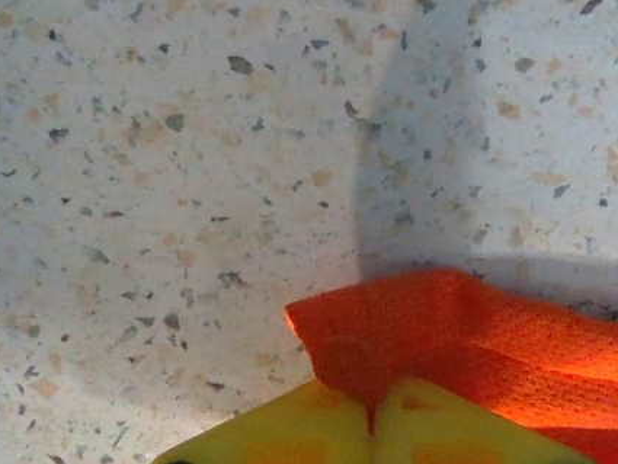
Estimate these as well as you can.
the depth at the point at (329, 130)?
Approximately 8.5 centimetres
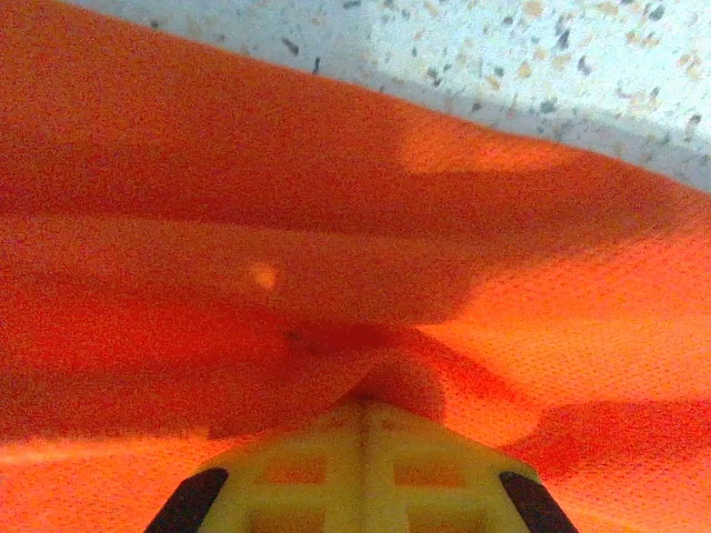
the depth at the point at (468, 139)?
Approximately 8.6 centimetres
